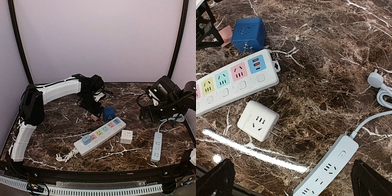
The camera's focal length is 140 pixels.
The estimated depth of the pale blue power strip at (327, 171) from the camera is 24.9 cm.
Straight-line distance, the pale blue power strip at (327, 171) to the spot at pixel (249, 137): 18.0 cm.
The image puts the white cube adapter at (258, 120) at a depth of 23.5 cm.
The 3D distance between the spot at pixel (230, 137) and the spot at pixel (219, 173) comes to 24.2 cm.
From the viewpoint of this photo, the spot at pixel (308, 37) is 31.1 cm away.
